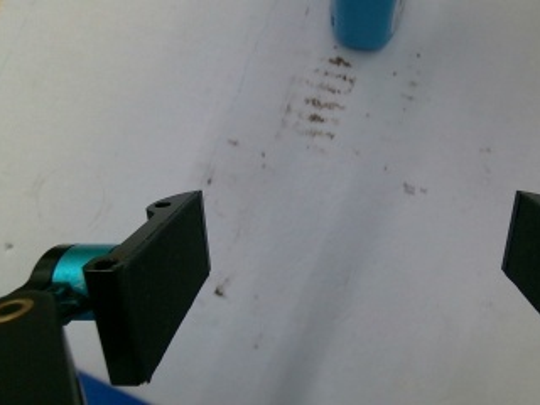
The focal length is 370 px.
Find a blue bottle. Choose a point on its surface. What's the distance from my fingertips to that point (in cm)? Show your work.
Where the fingertips would meet: at (355, 226), depth ≈ 11.4 cm
Blue bottle: at (365, 19), depth ≈ 23.2 cm
Forward = object depth - fingertip depth = 23.2 - 11.4 = 11.8 cm
Right of the fingertips ≈ 1.6 cm
Down from the fingertips ≈ -12.4 cm
Distance = √(forward² + right² + down²) = √(11.8² + 1.6² + (-12.4)²) = 17.2 cm
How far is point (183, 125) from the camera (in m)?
0.26
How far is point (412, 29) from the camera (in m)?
0.26
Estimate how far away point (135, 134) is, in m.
0.26
